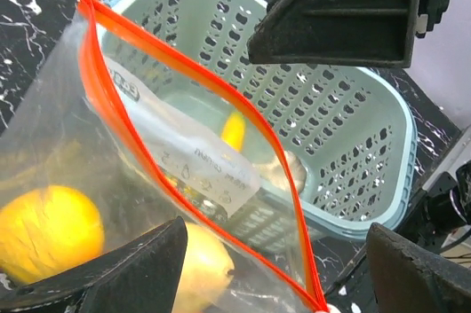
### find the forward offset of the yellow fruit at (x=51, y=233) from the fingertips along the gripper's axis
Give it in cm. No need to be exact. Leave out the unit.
5

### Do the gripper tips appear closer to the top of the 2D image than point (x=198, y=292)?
yes

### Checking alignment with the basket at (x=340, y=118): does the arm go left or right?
right

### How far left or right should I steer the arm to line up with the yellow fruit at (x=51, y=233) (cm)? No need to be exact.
16 left

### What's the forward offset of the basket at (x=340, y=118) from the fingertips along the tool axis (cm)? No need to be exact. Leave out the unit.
25

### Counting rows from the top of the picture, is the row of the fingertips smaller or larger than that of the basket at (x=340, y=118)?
larger

